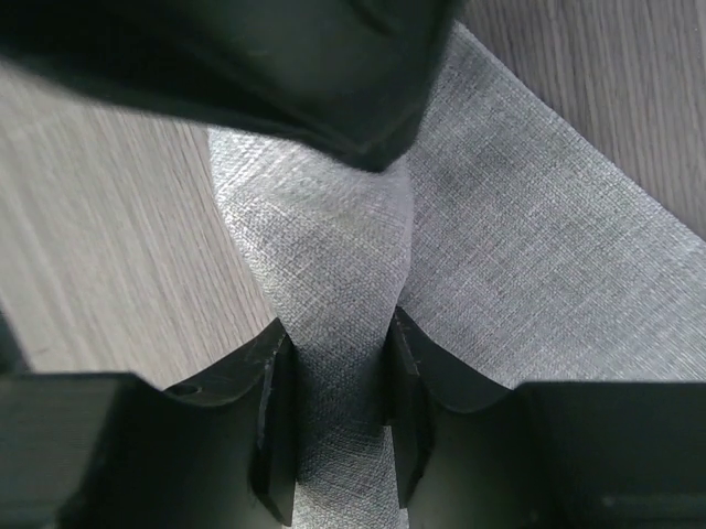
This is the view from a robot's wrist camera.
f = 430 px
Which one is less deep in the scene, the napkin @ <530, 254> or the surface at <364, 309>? surface at <364, 309>
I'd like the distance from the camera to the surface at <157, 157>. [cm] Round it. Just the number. 15
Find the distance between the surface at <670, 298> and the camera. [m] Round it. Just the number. 0.13
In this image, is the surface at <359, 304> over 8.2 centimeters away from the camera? Yes.
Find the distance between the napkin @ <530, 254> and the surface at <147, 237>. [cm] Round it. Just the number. 13
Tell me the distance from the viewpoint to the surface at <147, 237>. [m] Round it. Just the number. 0.16
